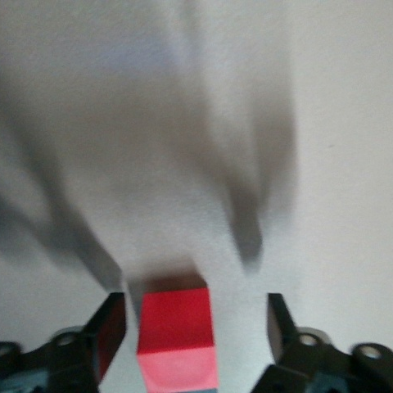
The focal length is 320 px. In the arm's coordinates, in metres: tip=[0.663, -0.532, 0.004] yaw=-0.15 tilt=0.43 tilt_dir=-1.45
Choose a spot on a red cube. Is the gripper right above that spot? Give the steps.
Red cube: at (175, 338)
Going straight down, the gripper lands at: (196, 319)
Gap right in the image ≈ -0.010 m
Gap up in the image ≈ 0.012 m (as if seen from straight overhead; perspective puts the point's pixel below the landing spot)
Image right, in the arm's axes = (cos(yaw), sin(yaw)) = (cos(-0.15), sin(-0.15)) = (0.989, -0.149)
Image up, in the arm's axes = (-sin(yaw), cos(yaw)) = (0.149, 0.989)
Move = gap right × image right + gap up × image up = -0.010 × (0.989, -0.149) + 0.012 × (0.149, 0.989) = (-0.008, 0.013) m
Goal = tip + move = (0.663, -0.532) + (-0.008, 0.013) = (0.655, -0.519) m
Distance to move = √((-0.008)² + 0.013²) = 0.015 m
Lined up (within 0.02 m)? 0.015 < 0.02, so yes
